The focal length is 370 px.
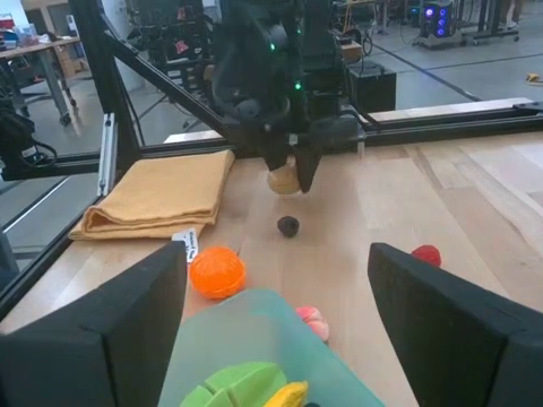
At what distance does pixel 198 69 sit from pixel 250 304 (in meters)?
1.793

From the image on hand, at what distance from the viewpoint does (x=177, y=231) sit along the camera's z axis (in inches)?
17.02

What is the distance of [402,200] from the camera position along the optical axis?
1.512 feet

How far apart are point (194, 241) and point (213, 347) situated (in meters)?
0.188

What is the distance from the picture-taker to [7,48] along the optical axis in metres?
3.409

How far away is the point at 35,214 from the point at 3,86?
2079mm

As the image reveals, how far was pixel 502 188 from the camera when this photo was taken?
0.460 meters

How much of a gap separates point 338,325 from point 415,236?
14.7 cm

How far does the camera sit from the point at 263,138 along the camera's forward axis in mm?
396

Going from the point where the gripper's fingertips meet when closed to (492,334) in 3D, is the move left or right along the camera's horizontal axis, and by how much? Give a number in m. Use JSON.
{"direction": "right", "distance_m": 0.033}

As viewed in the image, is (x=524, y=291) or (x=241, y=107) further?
(x=241, y=107)

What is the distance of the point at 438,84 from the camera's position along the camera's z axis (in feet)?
12.666

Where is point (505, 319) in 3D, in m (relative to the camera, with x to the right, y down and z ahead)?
(0.040, 0.020, 0.064)

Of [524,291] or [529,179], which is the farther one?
[529,179]

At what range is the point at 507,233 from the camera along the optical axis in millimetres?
383

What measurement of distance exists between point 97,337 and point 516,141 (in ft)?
2.175

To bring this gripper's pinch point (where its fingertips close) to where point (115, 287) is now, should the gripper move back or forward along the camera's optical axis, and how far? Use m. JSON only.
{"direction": "back", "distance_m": 0.038}

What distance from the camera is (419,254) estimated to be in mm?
342

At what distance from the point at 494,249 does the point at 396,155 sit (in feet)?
0.812

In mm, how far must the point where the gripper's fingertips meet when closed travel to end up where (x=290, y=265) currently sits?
272

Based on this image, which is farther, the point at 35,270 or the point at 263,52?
the point at 35,270

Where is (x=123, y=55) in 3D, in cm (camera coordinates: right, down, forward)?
(-23.9, -23.9, 57.0)

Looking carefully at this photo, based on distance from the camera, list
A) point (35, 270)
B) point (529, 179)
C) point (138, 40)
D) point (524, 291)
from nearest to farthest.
point (524, 291)
point (35, 270)
point (529, 179)
point (138, 40)

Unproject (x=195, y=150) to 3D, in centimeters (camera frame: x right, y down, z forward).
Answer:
(-13.9, -9.5, 65.4)

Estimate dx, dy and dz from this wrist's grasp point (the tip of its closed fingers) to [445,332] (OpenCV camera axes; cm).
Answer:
(3.1, 0.8, -3.6)

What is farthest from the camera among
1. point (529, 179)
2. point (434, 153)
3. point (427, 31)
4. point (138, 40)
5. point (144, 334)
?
point (427, 31)

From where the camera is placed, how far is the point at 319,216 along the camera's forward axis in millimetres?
450
